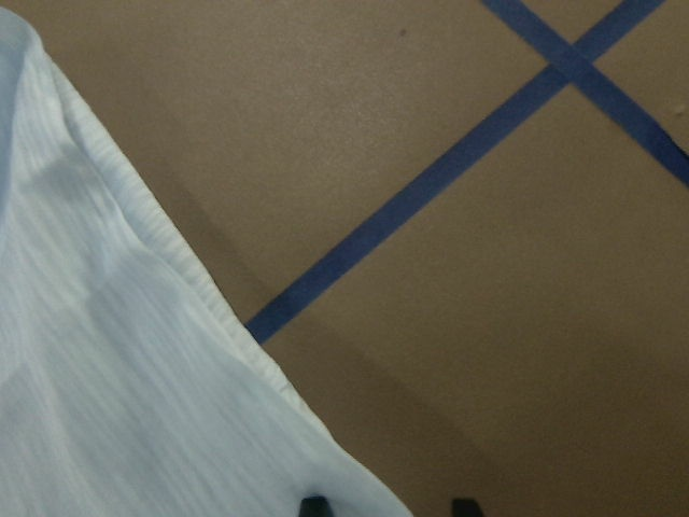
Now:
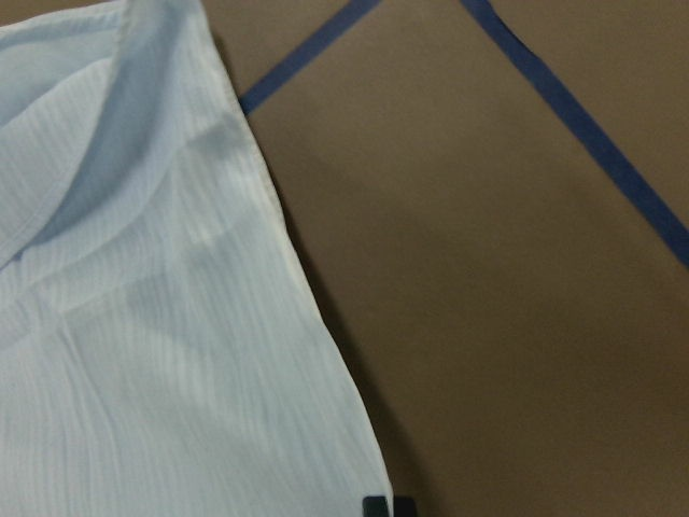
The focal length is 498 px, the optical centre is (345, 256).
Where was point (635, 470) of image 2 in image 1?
out of view
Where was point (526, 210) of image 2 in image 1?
out of view
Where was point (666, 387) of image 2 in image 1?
out of view
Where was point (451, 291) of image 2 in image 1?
out of view
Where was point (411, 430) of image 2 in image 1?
out of view
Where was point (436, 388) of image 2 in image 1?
out of view
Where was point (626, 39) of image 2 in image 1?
out of view
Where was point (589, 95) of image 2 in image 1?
out of view
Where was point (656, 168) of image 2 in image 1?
out of view
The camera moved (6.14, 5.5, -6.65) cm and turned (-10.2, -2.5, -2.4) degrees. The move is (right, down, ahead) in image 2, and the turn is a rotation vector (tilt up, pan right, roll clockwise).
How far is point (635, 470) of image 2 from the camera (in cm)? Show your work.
Match in image 1: out of view, so can't triangulate
Depth ≈ 20.1 cm
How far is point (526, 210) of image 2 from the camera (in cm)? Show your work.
Match in image 1: out of view, so can't triangulate
Depth ≈ 21.1 cm
